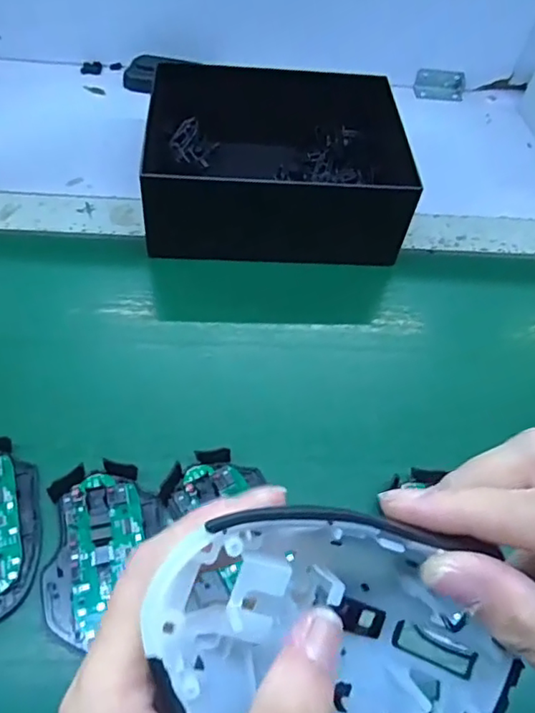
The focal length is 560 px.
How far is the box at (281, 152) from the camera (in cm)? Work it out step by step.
Edge pixels: (140, 169), (418, 171)
Physical size ≈ 26.5 cm
Size in the image = √((418 − 140)² + (171 − 169)²) = 278 px
Depth = focal length × physical size ÷ size in the image = 560 × 26.5 ÷ 278 = 53.4 cm
